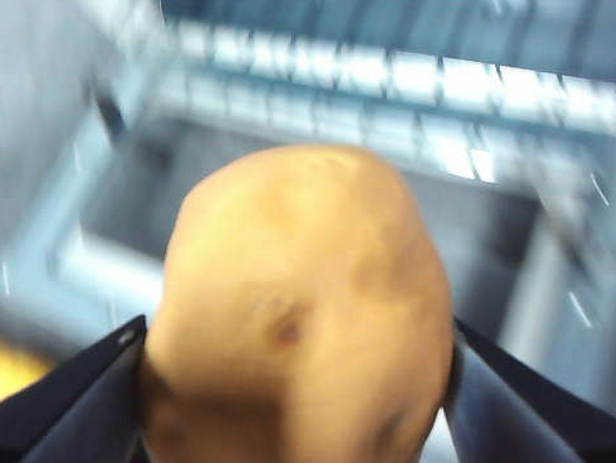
Q: If I drew a straight line from the potato at pixel (304, 323) to the oven rack at pixel (411, 71), how long would it be?
A: Roughly 20.6 cm.
Q: If I drew a straight line from the spot at (455, 44) to the spot at (34, 167), how long would it be?
A: Roughly 29.1 cm.
Q: If I drew a straight line from the spot at (209, 423) to the spot at (587, 297), how long would it be?
A: Roughly 21.8 cm.
Q: If I drew a straight line from the spot at (557, 188) to the spot at (66, 330), how long would it be?
A: Roughly 27.8 cm.
Q: Distance of the potato at pixel (304, 323) from the lens?
A: Roughly 8.9 cm.
Q: Which is closer to the camera if you compare the spot at (66, 330) and the oven rack at pixel (411, 71)?
A: The oven rack at pixel (411, 71).
Q: Depth-wise, which is further back, the spot at (557, 188) or the spot at (34, 167)?
A: The spot at (34, 167).
Q: What's the depth to the spot at (587, 297)?
A: Roughly 26.2 cm.
